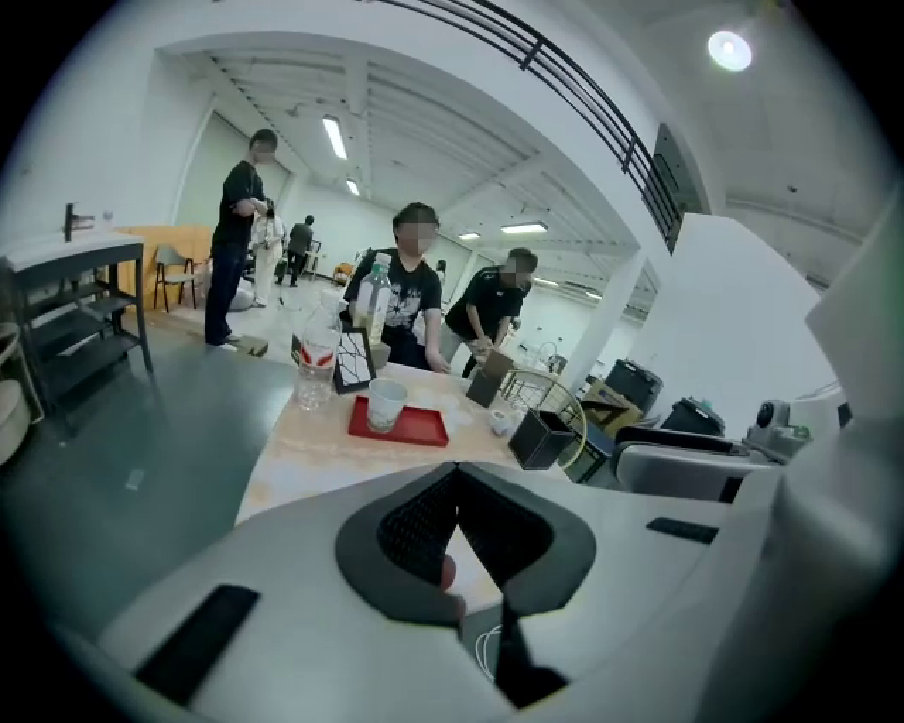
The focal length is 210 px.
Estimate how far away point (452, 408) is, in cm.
56.4
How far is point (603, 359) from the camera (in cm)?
398.4
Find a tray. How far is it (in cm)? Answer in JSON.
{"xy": [411, 425], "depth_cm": 43.0}
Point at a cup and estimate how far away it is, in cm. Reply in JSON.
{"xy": [384, 405], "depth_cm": 35.1}
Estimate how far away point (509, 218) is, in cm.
358.9
